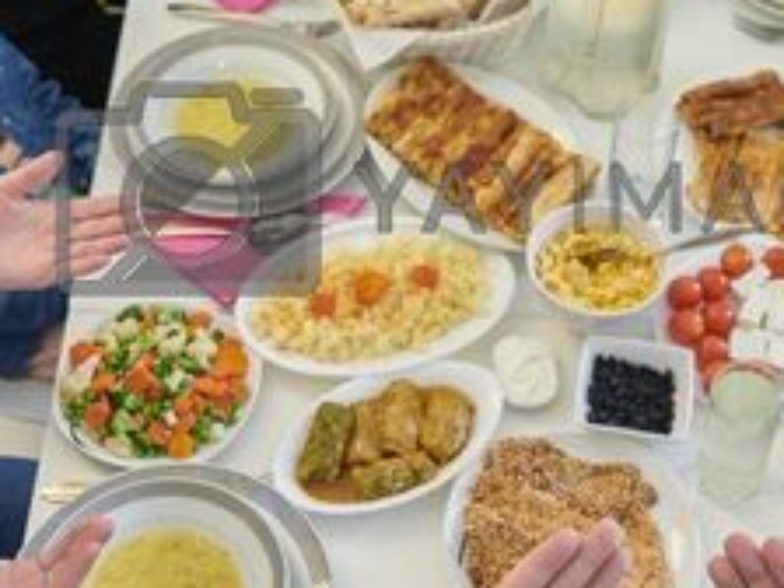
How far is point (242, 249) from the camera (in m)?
1.81
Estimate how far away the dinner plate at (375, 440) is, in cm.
164.1
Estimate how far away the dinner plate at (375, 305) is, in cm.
172.2
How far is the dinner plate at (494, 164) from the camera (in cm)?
191.1
